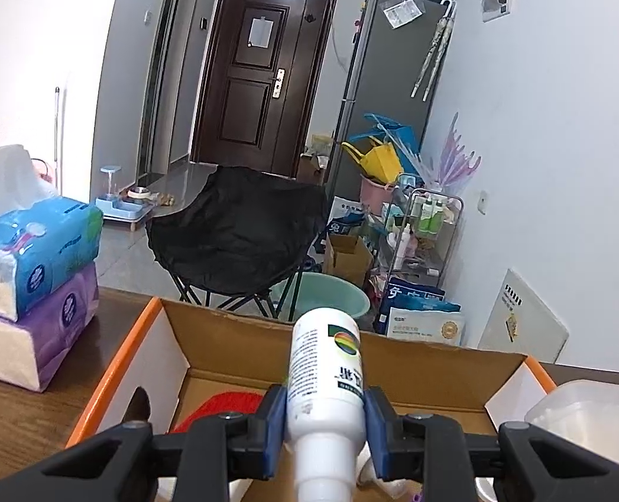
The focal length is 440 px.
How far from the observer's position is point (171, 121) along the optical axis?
364.9cm

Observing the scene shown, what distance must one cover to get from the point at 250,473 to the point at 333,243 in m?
2.26

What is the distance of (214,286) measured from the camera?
1.36 metres

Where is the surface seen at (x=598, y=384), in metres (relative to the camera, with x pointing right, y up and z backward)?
(0.128, -0.057, -0.159)

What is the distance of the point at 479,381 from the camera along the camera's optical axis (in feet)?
1.19

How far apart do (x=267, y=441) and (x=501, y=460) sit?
5.6 cm

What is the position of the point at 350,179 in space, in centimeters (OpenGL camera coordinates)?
(26.8, 46.9, -287.4)

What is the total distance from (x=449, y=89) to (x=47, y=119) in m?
2.40

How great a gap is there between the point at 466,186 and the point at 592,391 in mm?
1883

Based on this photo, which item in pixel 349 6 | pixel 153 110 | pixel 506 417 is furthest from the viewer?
pixel 349 6

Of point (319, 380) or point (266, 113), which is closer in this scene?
point (319, 380)

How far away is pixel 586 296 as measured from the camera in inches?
37.40

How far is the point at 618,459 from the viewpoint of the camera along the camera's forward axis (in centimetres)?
13.0

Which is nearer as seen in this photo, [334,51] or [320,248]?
[320,248]

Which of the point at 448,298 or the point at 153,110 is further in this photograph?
the point at 153,110

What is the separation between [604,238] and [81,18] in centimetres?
269.7

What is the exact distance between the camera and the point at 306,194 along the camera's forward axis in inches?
62.02

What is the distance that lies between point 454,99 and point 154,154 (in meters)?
2.53

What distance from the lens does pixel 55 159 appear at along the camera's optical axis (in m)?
2.35

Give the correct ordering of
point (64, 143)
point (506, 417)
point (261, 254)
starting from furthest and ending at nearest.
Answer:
point (64, 143) > point (261, 254) > point (506, 417)

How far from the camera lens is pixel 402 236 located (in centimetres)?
191.7

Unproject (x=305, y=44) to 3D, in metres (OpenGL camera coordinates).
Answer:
(-0.058, 2.109, -4.168)

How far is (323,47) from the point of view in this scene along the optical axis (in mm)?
4169
